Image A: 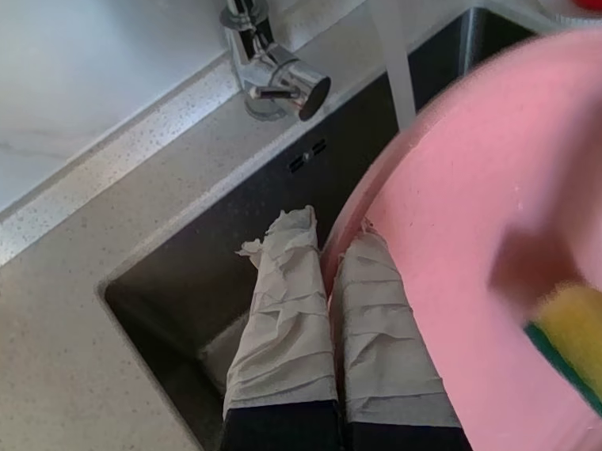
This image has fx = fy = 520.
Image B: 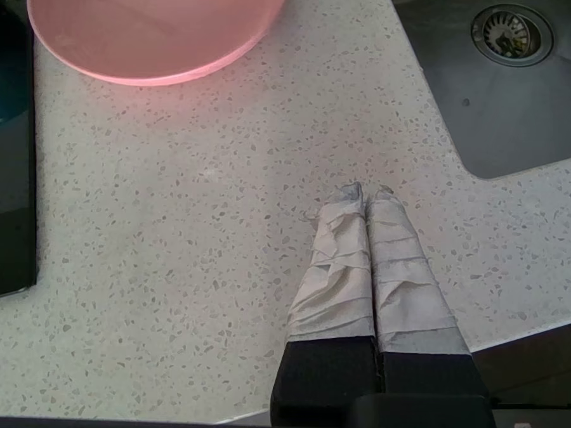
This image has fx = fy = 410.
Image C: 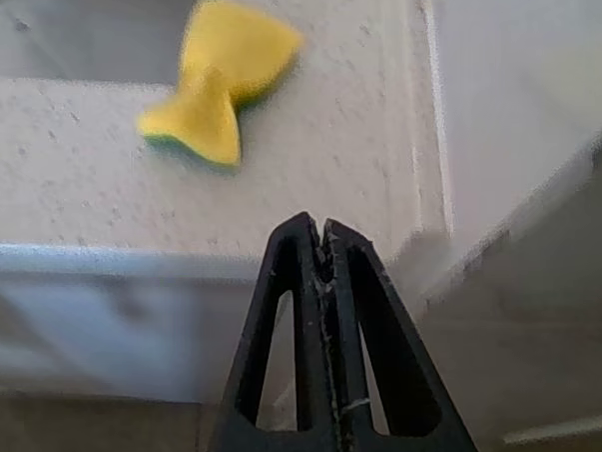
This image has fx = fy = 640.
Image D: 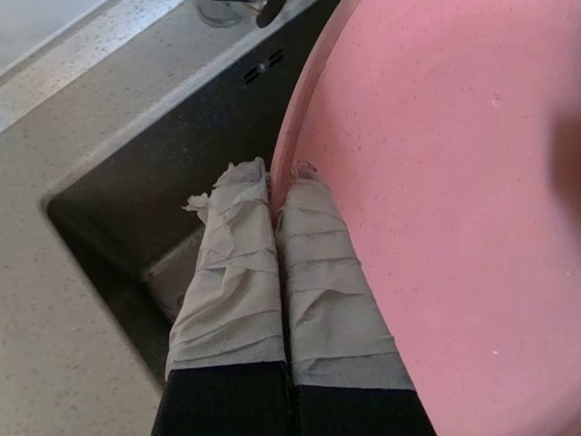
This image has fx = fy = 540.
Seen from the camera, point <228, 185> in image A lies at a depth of 0.540 meters.
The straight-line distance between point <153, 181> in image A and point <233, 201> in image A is 0.090 meters.
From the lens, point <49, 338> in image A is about 0.471 meters away.
